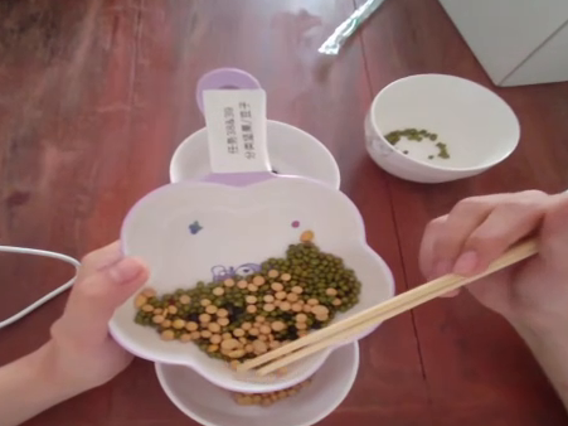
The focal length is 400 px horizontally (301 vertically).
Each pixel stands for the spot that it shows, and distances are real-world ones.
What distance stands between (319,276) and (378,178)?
0.586 ft

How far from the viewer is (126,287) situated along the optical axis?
0.528 feet

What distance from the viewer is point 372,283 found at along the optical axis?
219mm

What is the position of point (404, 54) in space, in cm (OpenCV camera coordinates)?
(12.1, -21.0, 46.1)

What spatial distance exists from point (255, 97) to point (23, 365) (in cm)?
22.4

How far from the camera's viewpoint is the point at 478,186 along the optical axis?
0.383m

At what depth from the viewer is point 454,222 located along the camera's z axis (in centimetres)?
20.7

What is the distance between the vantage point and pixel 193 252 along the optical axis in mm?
220

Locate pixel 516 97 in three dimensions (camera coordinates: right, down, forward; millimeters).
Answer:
(229, -148, 451)

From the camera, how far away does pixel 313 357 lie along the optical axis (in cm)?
19.7

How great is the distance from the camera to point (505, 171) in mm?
397

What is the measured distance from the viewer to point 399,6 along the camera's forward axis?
49.3cm

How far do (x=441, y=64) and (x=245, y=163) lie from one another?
1.175ft

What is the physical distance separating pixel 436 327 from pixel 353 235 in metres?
0.161

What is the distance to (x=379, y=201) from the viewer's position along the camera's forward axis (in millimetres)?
363

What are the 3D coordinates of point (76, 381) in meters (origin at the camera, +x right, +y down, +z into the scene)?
(-0.108, 0.116, 0.185)
